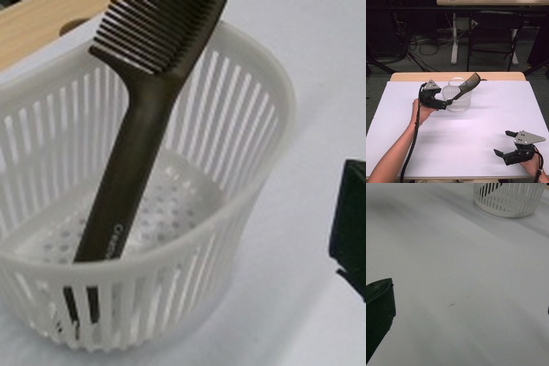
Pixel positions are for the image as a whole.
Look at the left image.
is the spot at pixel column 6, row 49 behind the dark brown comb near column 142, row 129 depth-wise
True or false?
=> True
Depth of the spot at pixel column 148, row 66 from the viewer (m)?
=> 0.173
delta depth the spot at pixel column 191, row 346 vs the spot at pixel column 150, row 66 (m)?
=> 0.027
